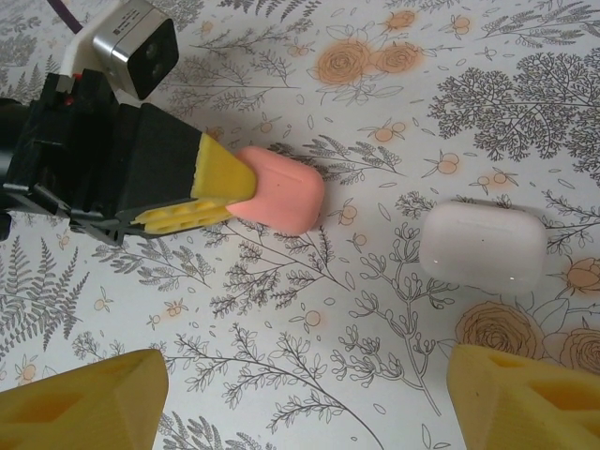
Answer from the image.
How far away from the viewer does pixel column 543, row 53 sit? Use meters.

Its depth is about 0.237 meters.

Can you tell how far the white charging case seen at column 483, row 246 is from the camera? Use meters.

Looks like 0.183 meters.

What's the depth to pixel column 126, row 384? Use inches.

2.9 inches.

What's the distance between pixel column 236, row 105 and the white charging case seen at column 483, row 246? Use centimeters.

My estimate is 21.5 centimeters.

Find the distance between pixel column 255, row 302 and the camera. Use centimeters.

Estimated at 22.9 centimeters.

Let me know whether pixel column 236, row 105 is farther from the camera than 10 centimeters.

yes

